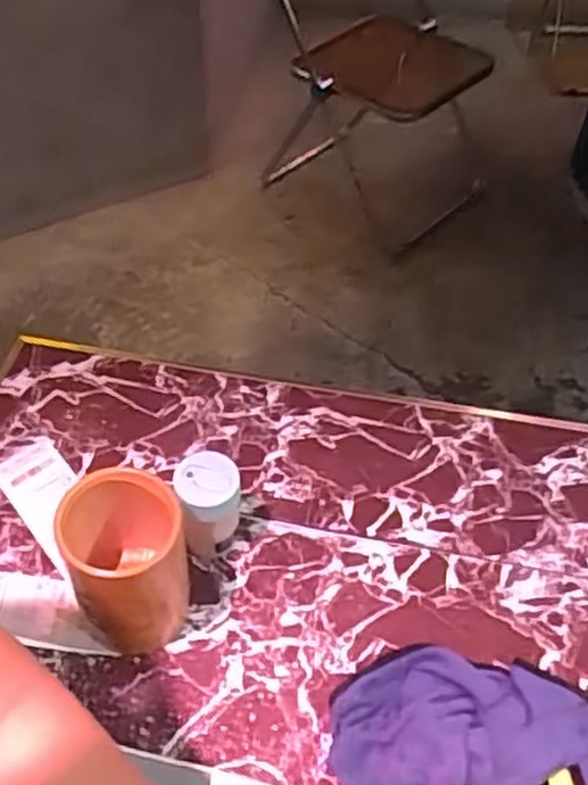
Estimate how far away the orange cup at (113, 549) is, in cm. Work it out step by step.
Endpoints: (123, 468), (123, 654)
Actual size ≈ 12.9 cm
Size in pixels = 654 - 468 = 186 px
Focal length ≈ 780 px
Depth = focal length · actual size / size in pixels = 780 · 12.9 / 186 = 54.1 cm
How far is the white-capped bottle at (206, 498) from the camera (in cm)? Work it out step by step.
Endpoints: (186, 456), (211, 557)
Actual size ≈ 7.9 cm
Size in pixels = √((211 - 186)² + (557 - 456)²) = 104 px
Depth = focal length · actual size / size in pixels = 780 · 7.9 / 104 = 59.2 cm
